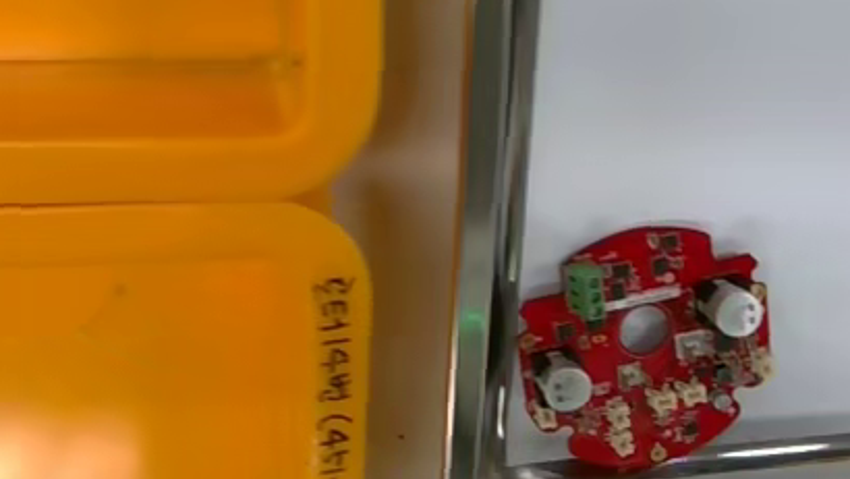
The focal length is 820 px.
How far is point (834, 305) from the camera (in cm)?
30.2
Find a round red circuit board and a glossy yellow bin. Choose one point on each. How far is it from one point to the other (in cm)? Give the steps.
Round red circuit board: pixel (639, 349), depth ≈ 29.1 cm
Glossy yellow bin: pixel (229, 390), depth ≈ 28.1 cm
Offset in the image plane ≈ 14.6 cm
Depth offset = 29.1 - 28.1 = 1.0 cm
Distance = √(offset in the image plane² + depth offset²) = √(14.6² + 1.0²) = 14.6 cm
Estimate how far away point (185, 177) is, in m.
0.186
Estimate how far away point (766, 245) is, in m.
0.289
